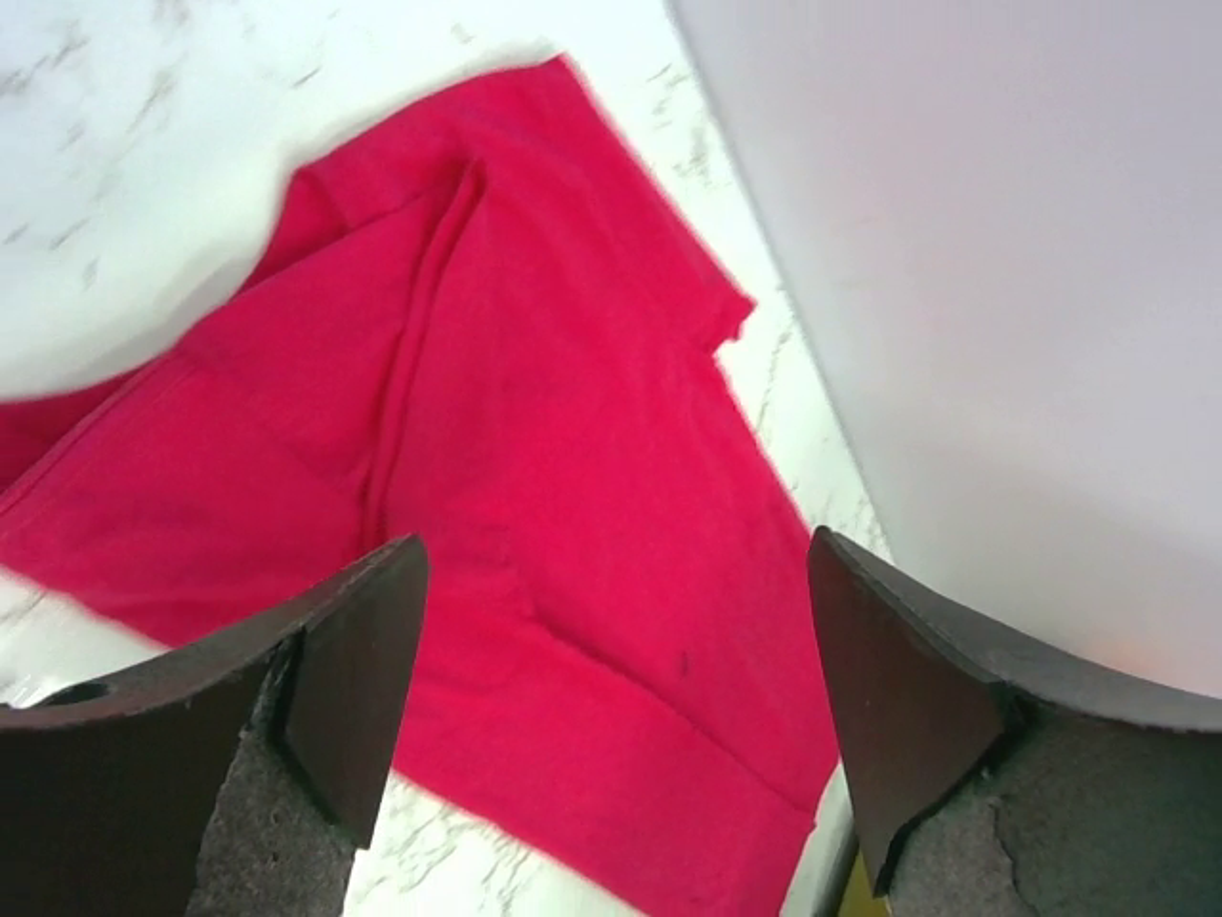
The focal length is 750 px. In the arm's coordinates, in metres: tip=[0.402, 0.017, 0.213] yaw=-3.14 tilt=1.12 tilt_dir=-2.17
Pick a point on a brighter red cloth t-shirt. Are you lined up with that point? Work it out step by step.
Brighter red cloth t-shirt: at (461, 354)
Where the gripper would land if lowered vertically: (222, 499)
Error right in the image: about 0.106 m
Error up in the image: about 0.062 m
Image right, in the arm's axes = (cos(yaw), sin(yaw)) = (cos(-3.14), sin(-3.14)) = (-1.000, -0.002)
Image up, in the arm's axes = (-sin(yaw), cos(yaw)) = (0.002, -1.000)
Move = error right * image right + error up * image up = 0.106 * (-1.000, -0.002) + 0.062 * (0.002, -1.000) = (-0.106, -0.062) m
Target = tip + move = (0.402, 0.017) + (-0.106, -0.062) = (0.296, -0.045) m
Distance to move = sqrt((-0.106)^2 + (-0.062)^2) = 0.123 m
Lined up (within 0.02 m)? 0.123 >= 0.02, so no
